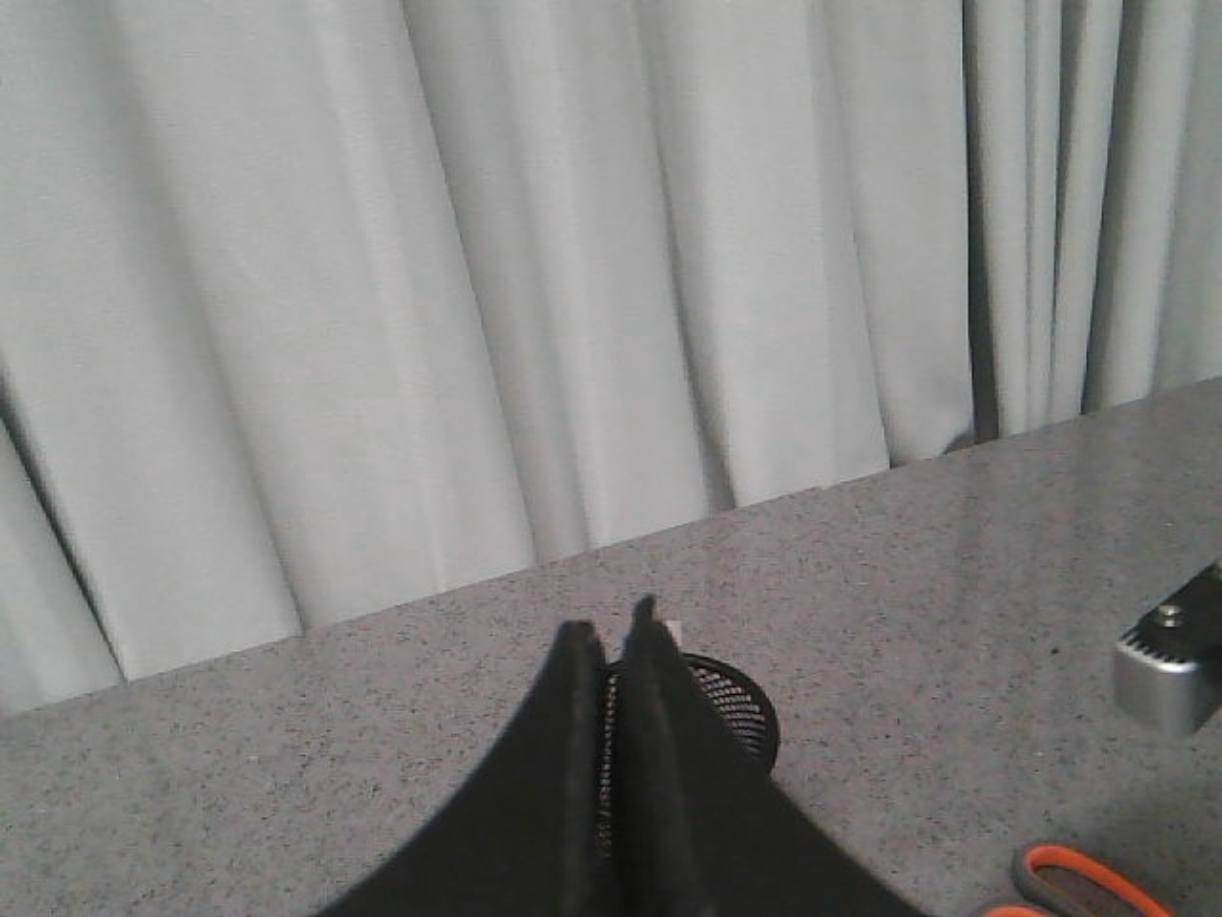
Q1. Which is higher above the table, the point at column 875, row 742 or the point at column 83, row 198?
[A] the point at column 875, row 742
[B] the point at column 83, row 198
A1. B

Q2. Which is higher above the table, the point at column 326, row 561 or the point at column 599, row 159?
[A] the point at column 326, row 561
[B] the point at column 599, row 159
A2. B

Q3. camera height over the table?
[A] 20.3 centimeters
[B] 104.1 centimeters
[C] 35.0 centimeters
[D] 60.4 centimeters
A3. C

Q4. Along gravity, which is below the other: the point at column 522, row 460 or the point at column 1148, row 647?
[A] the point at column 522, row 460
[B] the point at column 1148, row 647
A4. A

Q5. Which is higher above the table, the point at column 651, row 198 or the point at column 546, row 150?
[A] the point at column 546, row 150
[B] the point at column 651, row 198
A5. A

